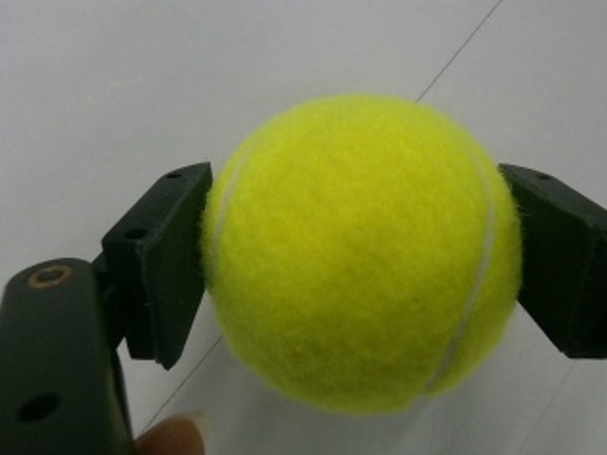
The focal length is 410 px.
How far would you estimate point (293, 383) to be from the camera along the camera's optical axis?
0.225ft

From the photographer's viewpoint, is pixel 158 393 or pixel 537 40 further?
pixel 537 40

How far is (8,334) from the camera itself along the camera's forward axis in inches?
2.39

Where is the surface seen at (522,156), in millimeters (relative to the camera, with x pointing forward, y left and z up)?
(137, -75, 24)

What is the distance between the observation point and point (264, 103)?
0.14 metres

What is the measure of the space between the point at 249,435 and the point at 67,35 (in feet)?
0.46

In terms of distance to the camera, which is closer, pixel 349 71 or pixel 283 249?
pixel 283 249

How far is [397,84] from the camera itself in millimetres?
141

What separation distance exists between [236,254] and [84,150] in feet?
0.30

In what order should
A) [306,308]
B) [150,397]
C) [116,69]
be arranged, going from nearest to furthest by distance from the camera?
1. [306,308]
2. [150,397]
3. [116,69]

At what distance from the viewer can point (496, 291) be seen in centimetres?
6.4

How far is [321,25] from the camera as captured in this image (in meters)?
0.14

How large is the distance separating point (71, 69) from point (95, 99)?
0.046 feet

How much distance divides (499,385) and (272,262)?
0.10 meters

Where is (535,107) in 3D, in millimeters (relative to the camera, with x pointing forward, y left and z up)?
(141, -83, 43)

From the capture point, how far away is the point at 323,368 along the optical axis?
0.210 ft

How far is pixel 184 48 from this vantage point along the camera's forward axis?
14.1 centimetres

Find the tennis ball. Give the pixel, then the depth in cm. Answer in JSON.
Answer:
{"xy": [361, 251], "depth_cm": 5.8}
